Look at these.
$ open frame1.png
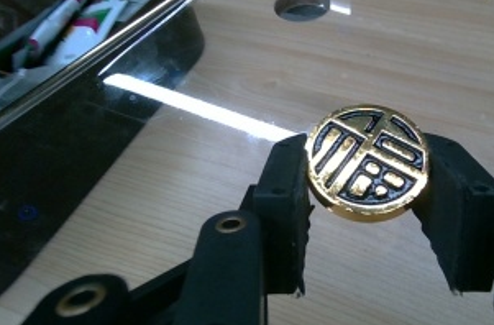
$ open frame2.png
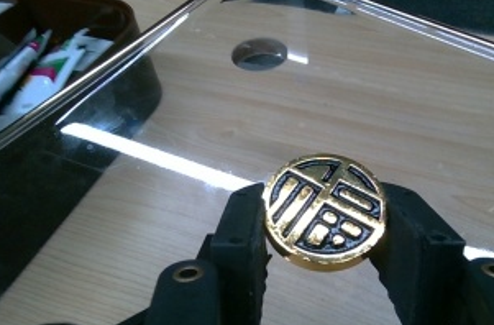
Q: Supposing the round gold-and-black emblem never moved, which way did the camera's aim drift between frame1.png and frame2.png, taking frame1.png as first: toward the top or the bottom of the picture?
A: the top
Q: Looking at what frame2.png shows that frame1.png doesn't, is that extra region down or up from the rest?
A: up
